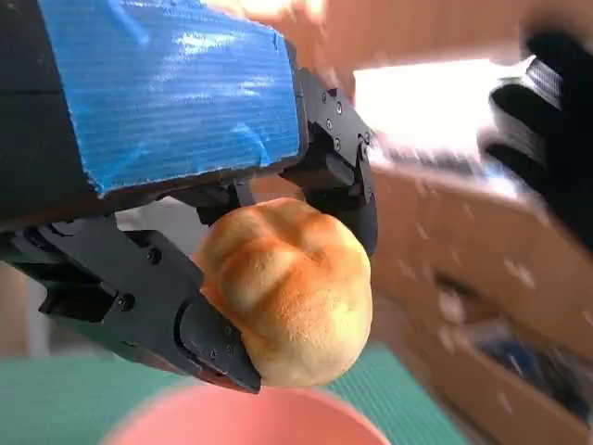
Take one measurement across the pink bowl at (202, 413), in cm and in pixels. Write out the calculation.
Real size: about 16.7 cm
Opposite edges: (133, 414), (361, 414)
Size in the image = 361 - 133 = 228 px
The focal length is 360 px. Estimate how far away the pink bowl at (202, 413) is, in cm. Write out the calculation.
Distance from the camera = focal length * real size / size in the image = 360 * 16.7 / 228 = 26.4 cm
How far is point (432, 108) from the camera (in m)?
2.351
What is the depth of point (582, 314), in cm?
141.5
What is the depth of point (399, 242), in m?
2.389
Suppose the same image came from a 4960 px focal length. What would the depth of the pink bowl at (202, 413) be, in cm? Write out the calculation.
Distance from the camera = focal length * real size / size in the image = 4960 * 16.7 / 228 = 363.3 cm
